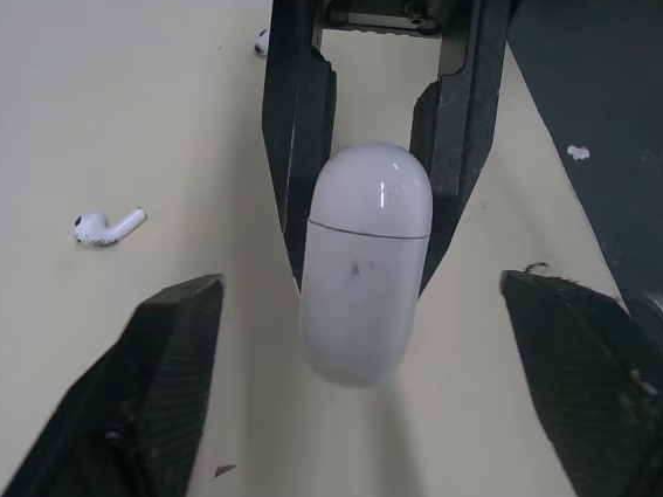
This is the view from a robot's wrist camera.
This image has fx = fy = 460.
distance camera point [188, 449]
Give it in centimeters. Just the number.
7.3

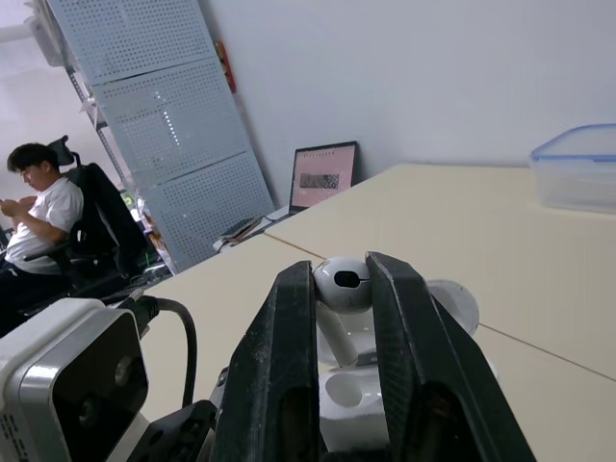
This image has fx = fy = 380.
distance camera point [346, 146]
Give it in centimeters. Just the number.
111.7

